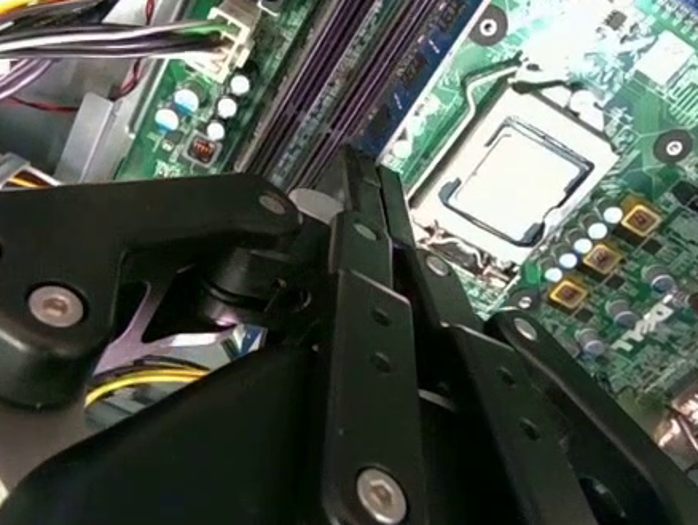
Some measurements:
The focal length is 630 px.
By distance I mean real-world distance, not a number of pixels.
The Euclidean distance from the spot at column 639, row 343 to the spot at column 128, row 329 measures 22 centimeters.
Of the spot at column 676, row 184 and the spot at column 128, row 329, the one in front from the camera's view is the spot at column 128, row 329.
Given the spot at column 223, row 161 and the spot at column 639, row 343, the farther one from the lens is the spot at column 639, row 343.
Out of the spot at column 303, row 67 and the spot at column 461, row 235, closest to the camera is the spot at column 303, row 67.
The spot at column 333, row 15 and the spot at column 461, row 235 are 9 centimeters apart.
From the viewpoint of this photo, the spot at column 333, row 15 is 18 centimeters away.
